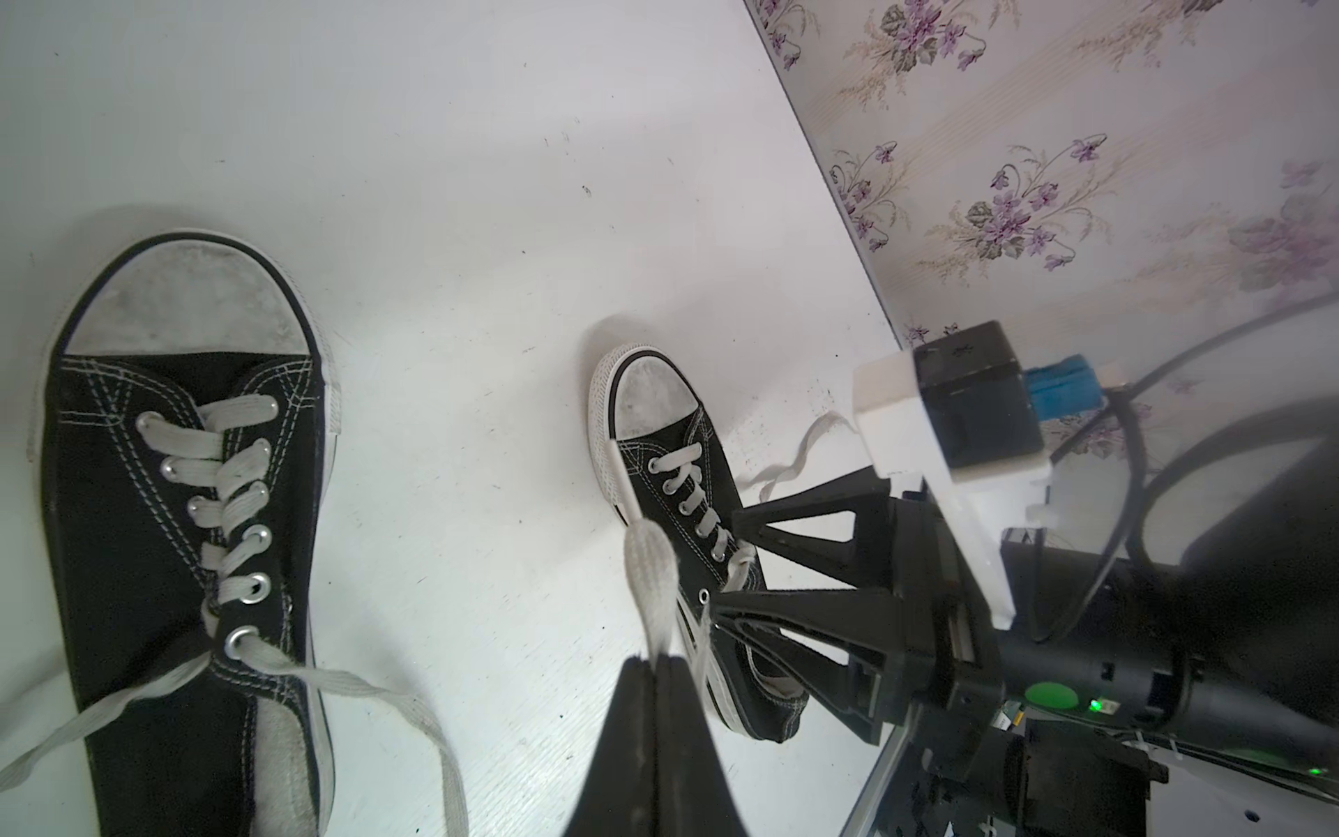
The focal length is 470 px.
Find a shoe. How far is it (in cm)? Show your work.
Location: (662, 469)
Endpoints: (613, 351), (773, 740)
Size in the image = √((773 − 613)² + (740 − 351)²) = 421 px
Physical size ≈ 24.9 cm
Depth = focal length × physical size ÷ size in the image = 470 × 24.9 ÷ 421 = 27.8 cm
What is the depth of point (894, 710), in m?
0.172
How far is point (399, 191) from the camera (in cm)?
26.7
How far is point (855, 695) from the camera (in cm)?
19.0
